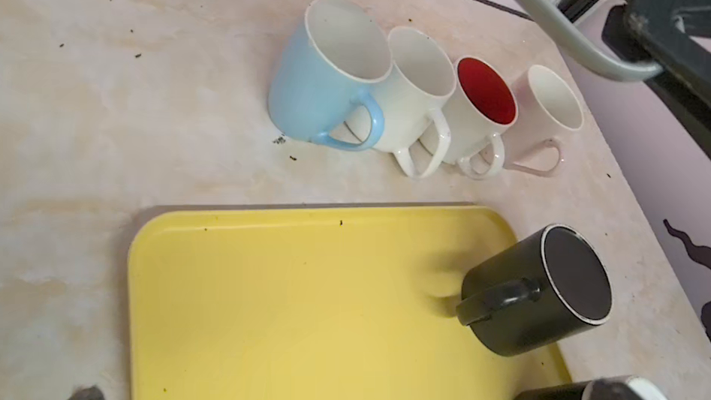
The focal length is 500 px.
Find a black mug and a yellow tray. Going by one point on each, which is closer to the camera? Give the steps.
Black mug: at (537, 293), depth ≈ 39.1 cm
Yellow tray: at (321, 399), depth ≈ 34.7 cm
Comparison: 34.7 < 39.1
Closer to the camera: yellow tray
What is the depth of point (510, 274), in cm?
41.7
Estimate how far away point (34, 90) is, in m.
0.35
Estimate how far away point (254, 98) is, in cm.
45.8
